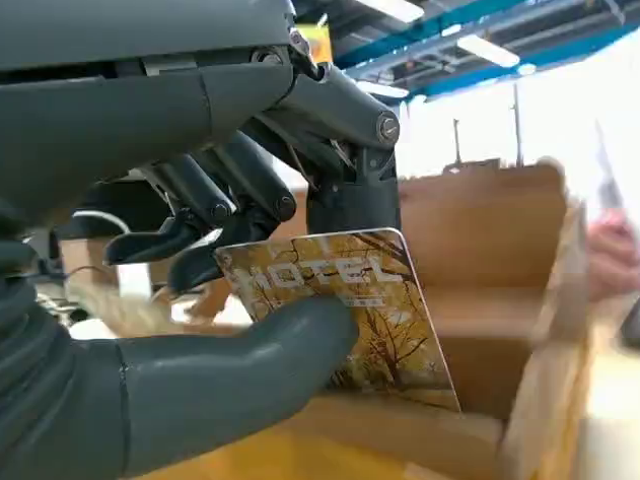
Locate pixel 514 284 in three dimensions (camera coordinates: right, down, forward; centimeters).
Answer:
(9.6, 2.2, 20.6)

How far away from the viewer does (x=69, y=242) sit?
0.859 m

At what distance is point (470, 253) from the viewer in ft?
0.701

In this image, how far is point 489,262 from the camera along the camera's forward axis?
0.209 m

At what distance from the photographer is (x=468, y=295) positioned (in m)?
0.220

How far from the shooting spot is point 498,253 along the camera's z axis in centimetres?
20.6

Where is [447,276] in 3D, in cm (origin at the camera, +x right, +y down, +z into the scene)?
(6.8, 1.9, 22.4)

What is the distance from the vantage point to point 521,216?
196 mm

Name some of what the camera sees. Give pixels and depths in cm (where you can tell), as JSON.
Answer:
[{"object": "yellow hotel card", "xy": [360, 301]}, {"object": "box", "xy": [501, 251], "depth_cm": 20.5}]

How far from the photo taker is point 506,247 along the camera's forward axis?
203mm

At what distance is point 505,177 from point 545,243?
3.7cm

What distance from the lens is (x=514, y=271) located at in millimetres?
204
